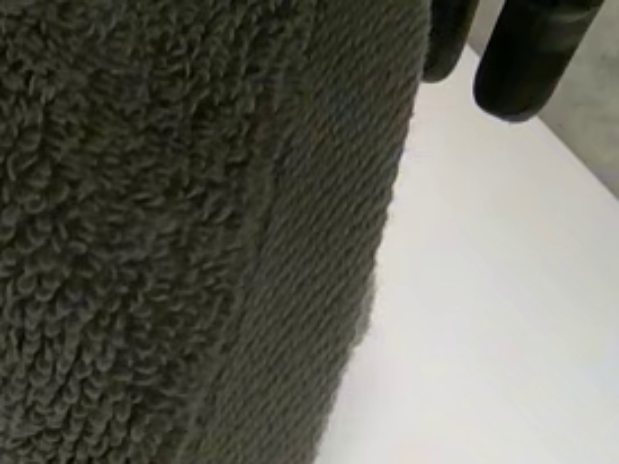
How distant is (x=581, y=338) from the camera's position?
0.526 m

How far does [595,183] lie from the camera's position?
722mm

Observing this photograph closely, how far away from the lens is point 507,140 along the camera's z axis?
26.30 inches

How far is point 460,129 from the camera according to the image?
628mm

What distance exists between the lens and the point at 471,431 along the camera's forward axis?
1.305ft

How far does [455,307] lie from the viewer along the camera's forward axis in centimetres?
46.1

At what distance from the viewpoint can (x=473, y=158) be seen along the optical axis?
1.994 ft

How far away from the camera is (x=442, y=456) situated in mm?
374

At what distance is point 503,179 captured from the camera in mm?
614
